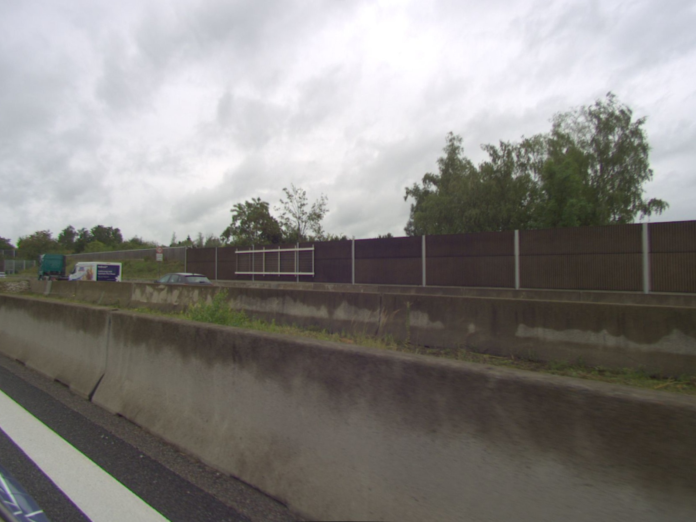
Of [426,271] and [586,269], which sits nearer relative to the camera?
[586,269]

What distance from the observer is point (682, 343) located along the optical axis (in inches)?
233

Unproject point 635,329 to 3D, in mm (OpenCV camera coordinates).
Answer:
(4116, 947, 6276)

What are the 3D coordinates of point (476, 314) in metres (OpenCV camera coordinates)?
(2.30, 0.94, 7.82)

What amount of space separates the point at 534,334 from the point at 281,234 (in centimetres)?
5252

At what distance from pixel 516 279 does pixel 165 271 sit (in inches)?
1957

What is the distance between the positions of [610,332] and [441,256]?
21.2 metres

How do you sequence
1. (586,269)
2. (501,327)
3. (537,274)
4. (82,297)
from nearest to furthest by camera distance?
(501,327) → (82,297) → (586,269) → (537,274)

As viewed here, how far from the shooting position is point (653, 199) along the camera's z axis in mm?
34647

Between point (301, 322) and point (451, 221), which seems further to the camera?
point (451, 221)

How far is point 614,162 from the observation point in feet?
120

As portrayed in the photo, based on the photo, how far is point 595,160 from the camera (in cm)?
3637

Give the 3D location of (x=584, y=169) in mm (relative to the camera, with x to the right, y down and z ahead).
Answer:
(21599, -8118, 39861)

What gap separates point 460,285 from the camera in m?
26.7

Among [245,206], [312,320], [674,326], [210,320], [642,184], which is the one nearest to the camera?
[674,326]

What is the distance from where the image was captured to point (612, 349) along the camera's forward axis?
6.39 meters

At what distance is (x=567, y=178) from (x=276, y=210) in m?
37.3

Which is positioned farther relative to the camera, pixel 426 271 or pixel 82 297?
pixel 426 271

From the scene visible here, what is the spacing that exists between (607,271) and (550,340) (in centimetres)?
1753

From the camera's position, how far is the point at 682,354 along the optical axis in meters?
5.91

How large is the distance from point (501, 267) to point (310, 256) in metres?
15.5

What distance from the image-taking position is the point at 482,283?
1014 inches

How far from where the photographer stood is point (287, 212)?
5931 cm
